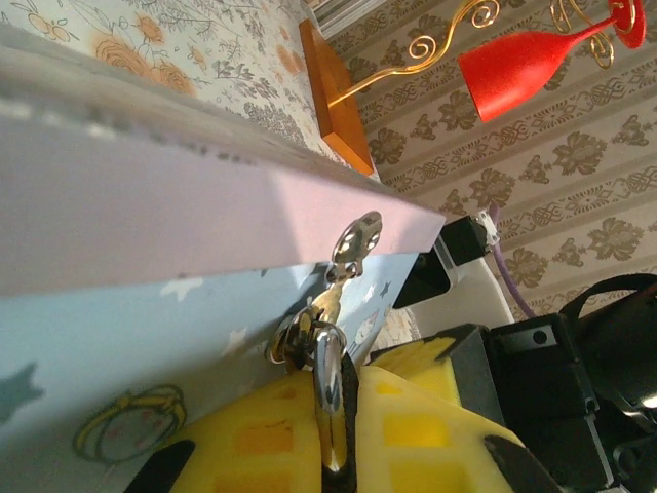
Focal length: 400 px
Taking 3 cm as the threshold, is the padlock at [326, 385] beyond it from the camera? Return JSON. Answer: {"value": true}
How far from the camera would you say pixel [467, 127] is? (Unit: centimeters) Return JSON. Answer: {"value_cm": 66.6}
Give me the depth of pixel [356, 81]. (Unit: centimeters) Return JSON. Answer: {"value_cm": 73.3}
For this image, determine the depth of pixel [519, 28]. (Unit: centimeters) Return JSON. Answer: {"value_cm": 62.0}
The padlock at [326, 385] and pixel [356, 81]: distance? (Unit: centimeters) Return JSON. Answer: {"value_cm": 74.0}
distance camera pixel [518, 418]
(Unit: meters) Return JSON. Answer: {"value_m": 0.170}
